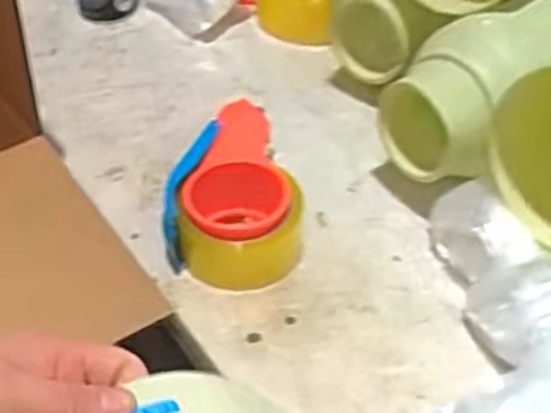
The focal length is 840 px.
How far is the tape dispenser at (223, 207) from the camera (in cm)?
67.7
